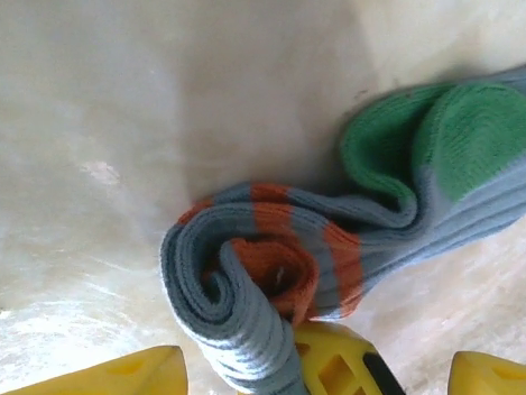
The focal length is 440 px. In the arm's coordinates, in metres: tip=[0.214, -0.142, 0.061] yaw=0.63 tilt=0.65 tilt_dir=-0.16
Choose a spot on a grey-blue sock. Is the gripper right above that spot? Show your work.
Grey-blue sock: at (489, 180)
Where the gripper would land: (251, 243)
Error right in the image ~ 0.082 m
Error up in the image ~ -0.014 m (measured in the arm's xy plane; from this camera angle, the point appears above the landing spot)
Image right, in the arm's axes = (cos(yaw), sin(yaw)) = (cos(0.63), sin(0.63)) = (0.808, 0.589)
Image up, in the arm's axes = (-sin(yaw), cos(yaw)) = (-0.589, 0.808)
Move = error right * image right + error up * image up = 0.082 * (0.808, 0.589) + (-0.014) * (-0.589, 0.808) = (0.075, 0.037) m
New position = tip + move = (0.214, -0.142) + (0.075, 0.037) = (0.289, -0.105) m
Length of the move = sqrt(0.075**2 + 0.037**2) = 0.084 m
Lined up (within 0.02 m)? 0.084 >= 0.02, so no
